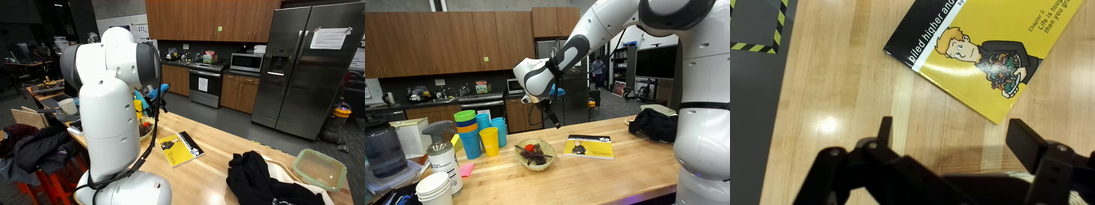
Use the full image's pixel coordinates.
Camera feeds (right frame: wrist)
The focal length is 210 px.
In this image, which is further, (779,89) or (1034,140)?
(779,89)

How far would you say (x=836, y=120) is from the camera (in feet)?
1.037

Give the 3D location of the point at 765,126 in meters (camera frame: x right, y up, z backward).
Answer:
(-1.004, -0.162, -1.424)

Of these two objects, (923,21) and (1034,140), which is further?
(923,21)

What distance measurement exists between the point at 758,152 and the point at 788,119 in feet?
4.628

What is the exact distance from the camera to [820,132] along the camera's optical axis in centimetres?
31.7

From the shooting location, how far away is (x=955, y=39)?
0.290m

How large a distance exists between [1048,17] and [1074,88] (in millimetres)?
102

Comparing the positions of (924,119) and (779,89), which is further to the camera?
(779,89)

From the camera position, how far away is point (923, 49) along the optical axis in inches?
11.61

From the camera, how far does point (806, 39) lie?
0.336 meters

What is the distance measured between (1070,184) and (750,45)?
1.900 meters

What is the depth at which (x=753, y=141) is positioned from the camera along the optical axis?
1418mm

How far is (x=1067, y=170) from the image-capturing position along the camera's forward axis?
8.9 cm

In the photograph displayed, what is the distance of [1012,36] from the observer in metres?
0.283

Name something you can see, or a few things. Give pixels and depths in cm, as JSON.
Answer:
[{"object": "pale wooden tabletop", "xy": [844, 71], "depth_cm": 32.2}, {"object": "yellow-and-black paperback book", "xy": [978, 54], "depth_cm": 28.5}]

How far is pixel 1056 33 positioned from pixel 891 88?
0.235 metres

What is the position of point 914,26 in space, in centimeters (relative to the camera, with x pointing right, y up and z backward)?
(0.3, 10.9, -29.9)
